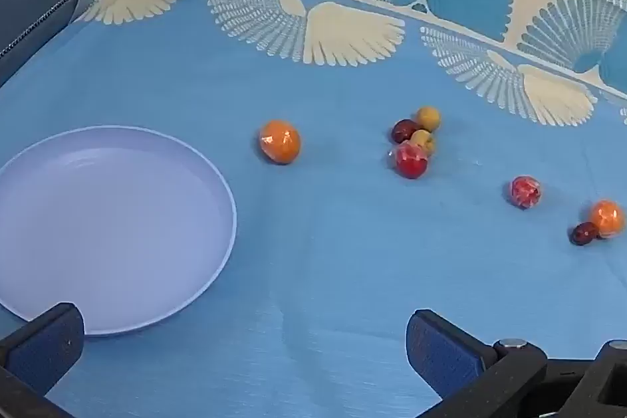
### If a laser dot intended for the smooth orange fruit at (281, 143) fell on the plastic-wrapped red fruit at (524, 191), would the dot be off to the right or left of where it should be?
right

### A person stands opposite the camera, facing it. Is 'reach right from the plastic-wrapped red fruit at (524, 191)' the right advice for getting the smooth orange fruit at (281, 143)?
yes

